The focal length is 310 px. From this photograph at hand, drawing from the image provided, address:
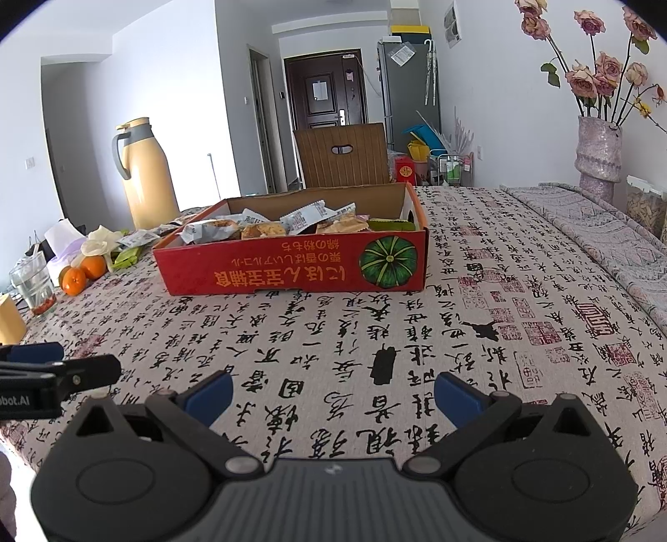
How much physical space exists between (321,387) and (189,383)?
117 millimetres

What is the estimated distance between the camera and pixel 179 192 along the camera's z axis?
2.795 metres

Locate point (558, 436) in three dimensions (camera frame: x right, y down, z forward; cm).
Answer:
(5.4, 3.2, 5.5)

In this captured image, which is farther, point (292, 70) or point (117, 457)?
point (292, 70)

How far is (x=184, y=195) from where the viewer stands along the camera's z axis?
2.810 m

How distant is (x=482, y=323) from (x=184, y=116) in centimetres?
319.2

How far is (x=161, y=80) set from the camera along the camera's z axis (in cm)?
213.2

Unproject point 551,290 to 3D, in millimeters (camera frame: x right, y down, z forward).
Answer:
(252, -12, 298)

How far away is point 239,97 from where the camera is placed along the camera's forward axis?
258.1 cm

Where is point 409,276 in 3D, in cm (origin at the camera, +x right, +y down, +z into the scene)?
(7.7, -2.6, 31.6)

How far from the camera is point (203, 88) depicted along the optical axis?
221.3cm

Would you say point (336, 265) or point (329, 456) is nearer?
point (329, 456)

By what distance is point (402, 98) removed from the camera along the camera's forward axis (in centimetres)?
254.7

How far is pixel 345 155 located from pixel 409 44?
223.8 cm

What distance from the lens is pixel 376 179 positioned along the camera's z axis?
1.273 meters

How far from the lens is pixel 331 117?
4207 millimetres

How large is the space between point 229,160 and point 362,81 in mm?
2731

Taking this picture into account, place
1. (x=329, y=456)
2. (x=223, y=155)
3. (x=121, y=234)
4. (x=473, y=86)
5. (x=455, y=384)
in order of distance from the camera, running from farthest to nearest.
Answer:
(x=223, y=155), (x=473, y=86), (x=121, y=234), (x=329, y=456), (x=455, y=384)

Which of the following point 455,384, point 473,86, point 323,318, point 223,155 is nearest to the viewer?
point 455,384

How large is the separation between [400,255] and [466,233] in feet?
0.716

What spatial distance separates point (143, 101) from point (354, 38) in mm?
3160

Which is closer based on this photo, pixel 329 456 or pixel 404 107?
pixel 329 456

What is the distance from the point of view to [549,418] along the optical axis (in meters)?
0.063
